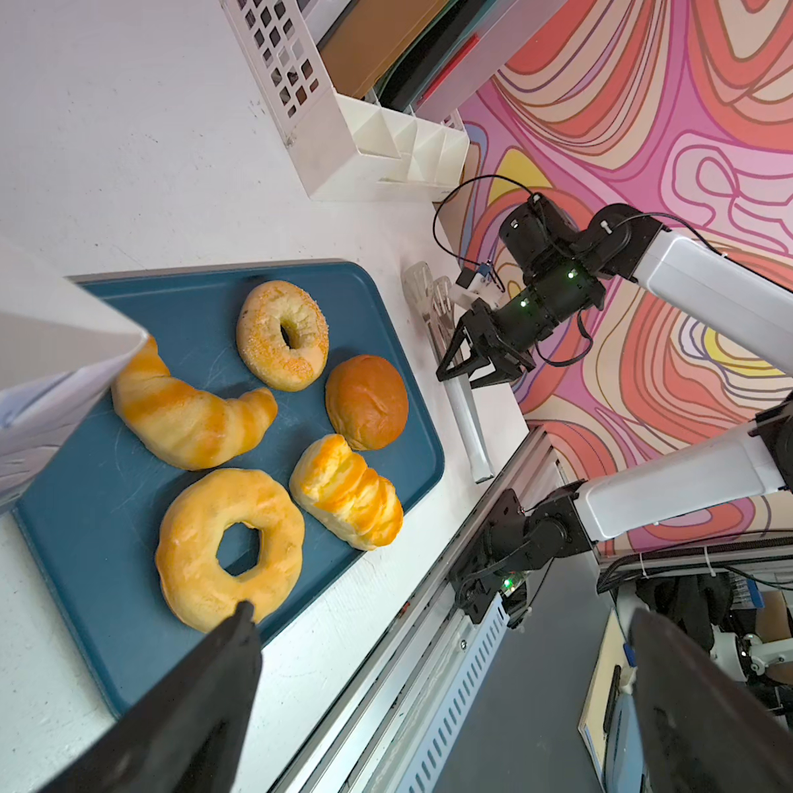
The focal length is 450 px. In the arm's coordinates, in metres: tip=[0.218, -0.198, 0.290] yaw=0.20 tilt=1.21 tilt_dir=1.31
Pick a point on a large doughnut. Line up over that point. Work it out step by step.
Large doughnut: pixel (228, 542)
Going straight down, the gripper lands at: (62, 659)
Gap right in the image ~ 0.076 m
Gap up in the image ~ 0.071 m
Image right, in the arm's axes = (cos(yaw), sin(yaw)) = (cos(0.20), sin(0.20)) = (0.980, 0.199)
Image up, in the arm's axes = (-sin(yaw), cos(yaw)) = (-0.199, 0.980)
Move = gap right * image right + gap up * image up = 0.076 * (0.980, 0.199) + 0.071 * (-0.199, 0.980) = (0.060, 0.085) m
Goal = tip + move = (0.218, -0.198) + (0.060, 0.085) = (0.278, -0.113) m
Length of the move = sqrt(0.060**2 + 0.085**2) = 0.104 m
Lined up already (within 0.02 m)? 0.104 >= 0.02, so no
